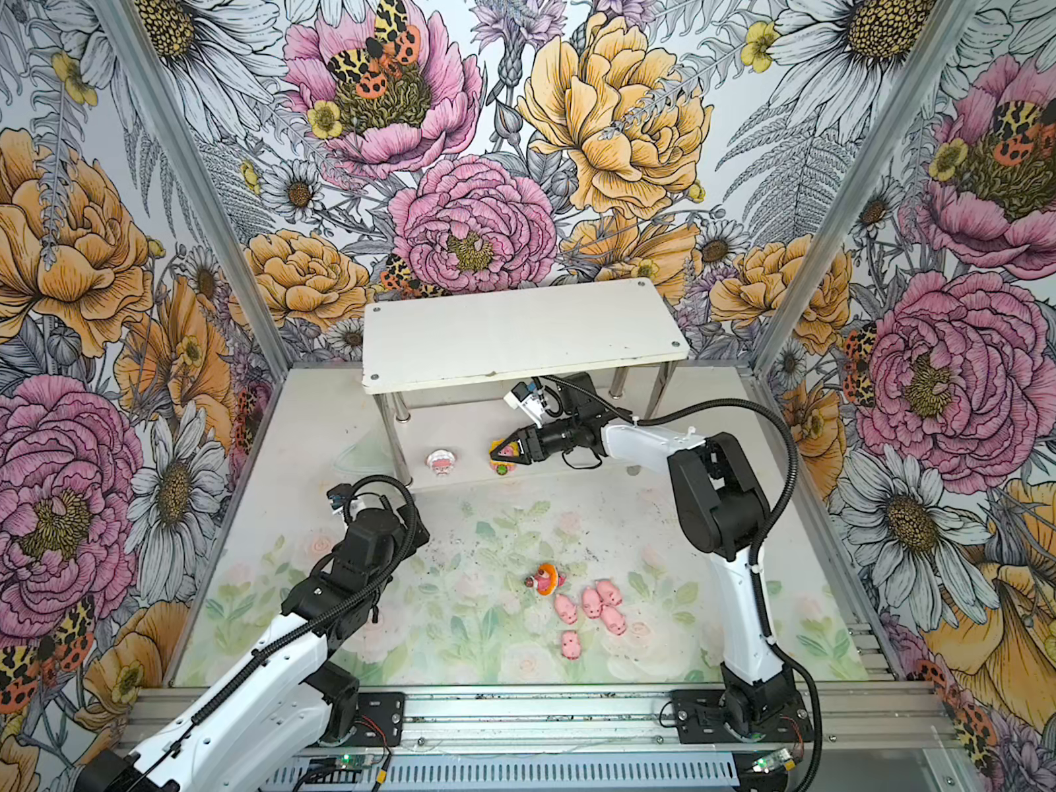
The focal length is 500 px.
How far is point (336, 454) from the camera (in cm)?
105.7
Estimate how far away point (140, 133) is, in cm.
77.4
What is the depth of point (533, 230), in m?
1.00
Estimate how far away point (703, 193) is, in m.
0.95
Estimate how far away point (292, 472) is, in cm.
102.6
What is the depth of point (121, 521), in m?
0.74
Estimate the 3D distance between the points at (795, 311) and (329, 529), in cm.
110.4
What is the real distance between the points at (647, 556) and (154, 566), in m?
0.84
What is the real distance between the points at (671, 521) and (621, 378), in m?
0.30
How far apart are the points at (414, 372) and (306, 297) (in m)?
0.52
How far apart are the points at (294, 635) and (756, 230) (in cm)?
106.1
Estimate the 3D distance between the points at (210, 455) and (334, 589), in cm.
52.7
